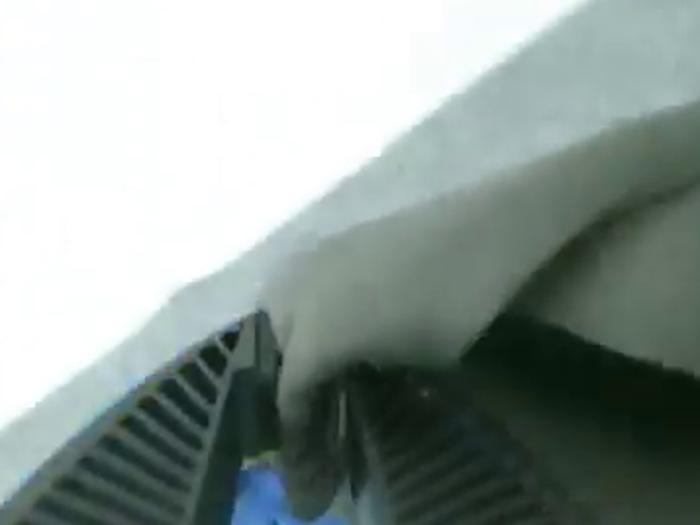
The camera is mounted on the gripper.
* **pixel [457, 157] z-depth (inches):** 21.6
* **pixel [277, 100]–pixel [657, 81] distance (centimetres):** 22.7
